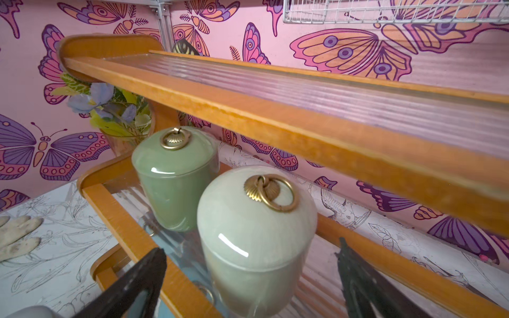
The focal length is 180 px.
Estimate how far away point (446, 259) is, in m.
0.32
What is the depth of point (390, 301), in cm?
6.1
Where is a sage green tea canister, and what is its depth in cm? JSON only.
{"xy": [175, 160], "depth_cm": 14.6}
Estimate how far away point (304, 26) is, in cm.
37.3
